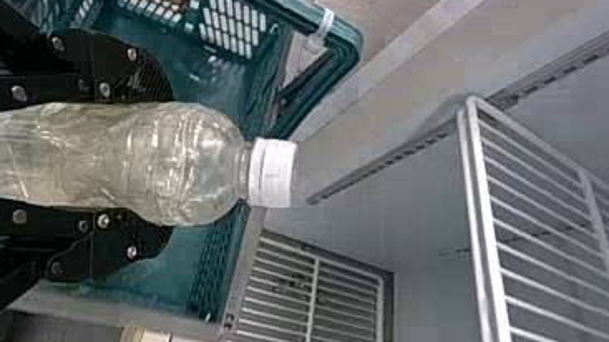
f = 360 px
the white cap at (274,173) width estimate (inches) = 0.7
the white cap at (274,173) overall length (inches) = 1.1
